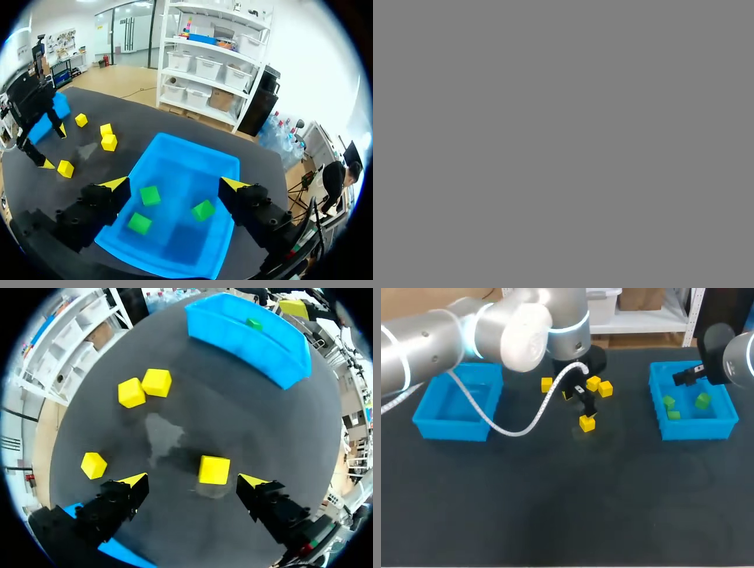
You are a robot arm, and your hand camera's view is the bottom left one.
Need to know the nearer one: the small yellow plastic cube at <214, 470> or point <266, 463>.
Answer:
the small yellow plastic cube at <214, 470>
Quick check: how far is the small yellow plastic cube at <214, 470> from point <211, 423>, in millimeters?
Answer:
66 mm
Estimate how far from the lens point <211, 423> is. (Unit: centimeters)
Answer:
16.9 cm
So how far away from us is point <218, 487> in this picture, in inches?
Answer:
6.1 in
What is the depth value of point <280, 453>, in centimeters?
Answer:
16.0 cm
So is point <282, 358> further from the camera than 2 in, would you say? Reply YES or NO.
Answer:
YES
